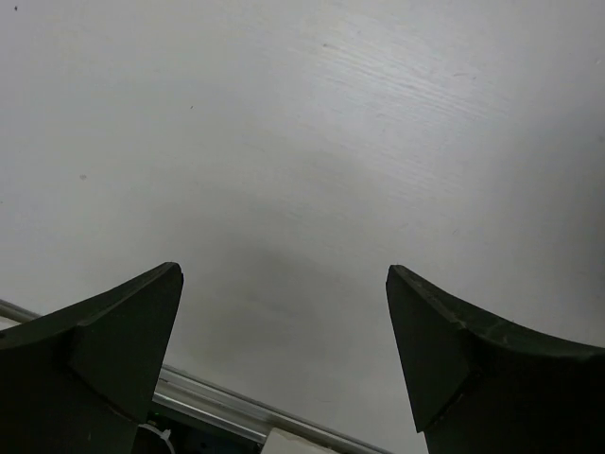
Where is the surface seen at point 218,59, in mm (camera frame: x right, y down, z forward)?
(-57, -129, 277)

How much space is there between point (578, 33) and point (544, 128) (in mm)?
65

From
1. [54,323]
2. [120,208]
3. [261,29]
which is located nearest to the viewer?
[54,323]

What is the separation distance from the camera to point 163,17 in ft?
0.898

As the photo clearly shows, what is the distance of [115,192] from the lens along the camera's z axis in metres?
0.303

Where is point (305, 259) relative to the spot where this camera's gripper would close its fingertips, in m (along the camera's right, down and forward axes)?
(0.014, 0.007, 0.152)

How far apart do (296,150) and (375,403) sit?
22.5 cm

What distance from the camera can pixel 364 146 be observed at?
0.281 m

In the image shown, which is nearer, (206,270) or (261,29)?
(261,29)

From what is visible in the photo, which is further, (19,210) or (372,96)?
(19,210)

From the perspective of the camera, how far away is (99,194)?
0.304 meters

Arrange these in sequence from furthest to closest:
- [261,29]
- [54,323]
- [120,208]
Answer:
[120,208] > [261,29] > [54,323]

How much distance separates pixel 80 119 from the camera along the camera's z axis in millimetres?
293

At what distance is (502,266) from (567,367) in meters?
0.272

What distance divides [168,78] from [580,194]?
1.065ft

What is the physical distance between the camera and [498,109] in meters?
0.269

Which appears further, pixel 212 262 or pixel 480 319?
pixel 212 262

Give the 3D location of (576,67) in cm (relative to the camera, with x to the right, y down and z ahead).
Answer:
(19.9, -11.6, 26.1)

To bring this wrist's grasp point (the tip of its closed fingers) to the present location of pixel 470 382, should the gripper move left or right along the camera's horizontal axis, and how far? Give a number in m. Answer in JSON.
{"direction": "right", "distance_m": 0.042}

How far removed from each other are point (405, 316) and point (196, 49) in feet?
0.820

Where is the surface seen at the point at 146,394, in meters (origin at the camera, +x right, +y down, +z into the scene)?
(-0.048, 0.053, 0.119)

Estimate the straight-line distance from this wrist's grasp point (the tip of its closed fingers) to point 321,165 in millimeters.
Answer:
155

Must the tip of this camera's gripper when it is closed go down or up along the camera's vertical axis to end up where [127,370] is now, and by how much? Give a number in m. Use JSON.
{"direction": "down", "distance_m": 0.023}

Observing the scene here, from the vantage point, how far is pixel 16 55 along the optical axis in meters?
0.287

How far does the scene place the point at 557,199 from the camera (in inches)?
10.95

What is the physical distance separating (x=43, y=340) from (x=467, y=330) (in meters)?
0.088

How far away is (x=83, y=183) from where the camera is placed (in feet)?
0.995
